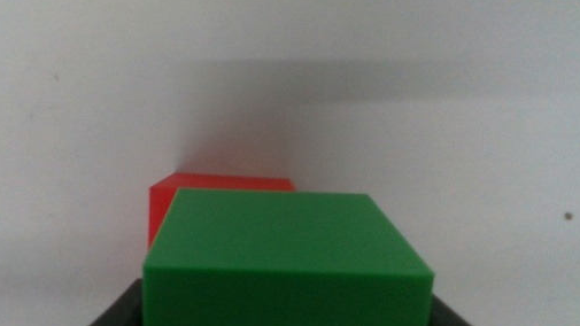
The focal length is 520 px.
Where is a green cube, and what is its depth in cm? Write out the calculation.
Location: (288, 279)
Edge pixels: (144, 288), (431, 288)
Apparent size = 431 - 144 = 287 px
True size: about 5.3 cm
Depth = focal length * true size / apparent size = 520 * 5.3 / 287 = 9.6 cm
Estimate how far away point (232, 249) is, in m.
0.103
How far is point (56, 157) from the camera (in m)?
0.216
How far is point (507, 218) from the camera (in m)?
0.216
